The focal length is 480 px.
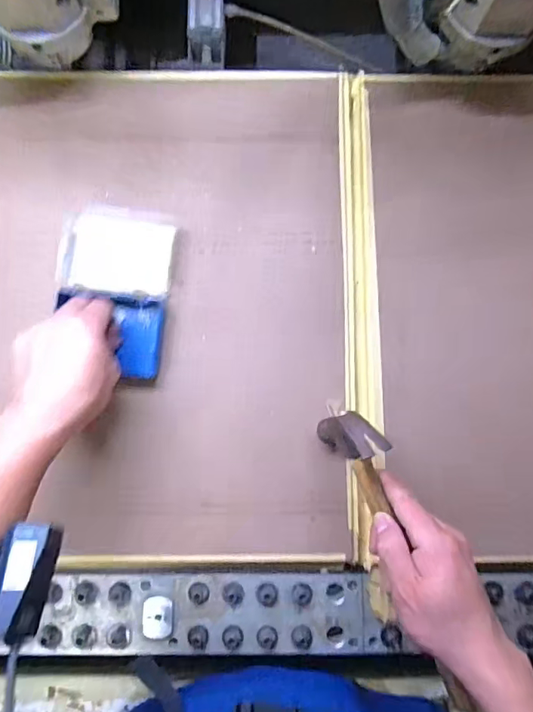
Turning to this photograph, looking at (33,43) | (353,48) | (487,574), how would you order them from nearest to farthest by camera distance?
(33,43), (487,574), (353,48)

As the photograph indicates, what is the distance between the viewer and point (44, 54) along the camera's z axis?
44.8cm

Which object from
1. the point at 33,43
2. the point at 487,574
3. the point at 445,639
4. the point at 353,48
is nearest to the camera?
the point at 445,639

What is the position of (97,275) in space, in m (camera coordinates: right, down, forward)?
(-0.173, -0.082, 0.493)

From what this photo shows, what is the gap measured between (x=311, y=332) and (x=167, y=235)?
17.9cm

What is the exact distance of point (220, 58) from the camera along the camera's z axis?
0.56 m

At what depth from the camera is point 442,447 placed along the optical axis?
52.5 cm

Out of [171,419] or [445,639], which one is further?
[171,419]

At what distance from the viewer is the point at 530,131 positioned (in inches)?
19.90

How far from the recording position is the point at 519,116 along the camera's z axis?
50.8 cm

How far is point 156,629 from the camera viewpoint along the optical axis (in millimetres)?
483

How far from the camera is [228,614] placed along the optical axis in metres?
0.49

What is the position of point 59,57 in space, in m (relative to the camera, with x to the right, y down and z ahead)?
(-0.197, -0.283, 0.458)

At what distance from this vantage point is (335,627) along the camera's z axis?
1.607ft

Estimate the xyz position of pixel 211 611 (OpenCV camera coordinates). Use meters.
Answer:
(-0.055, 0.258, 0.488)

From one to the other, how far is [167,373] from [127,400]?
1.93 inches

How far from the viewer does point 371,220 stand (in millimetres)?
517

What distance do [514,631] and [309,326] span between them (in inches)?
14.59

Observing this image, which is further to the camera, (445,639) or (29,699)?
(29,699)

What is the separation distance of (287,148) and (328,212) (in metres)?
0.08

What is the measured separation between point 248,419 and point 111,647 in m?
0.27

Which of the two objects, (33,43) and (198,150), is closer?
(33,43)

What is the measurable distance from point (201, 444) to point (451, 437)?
26.8 centimetres
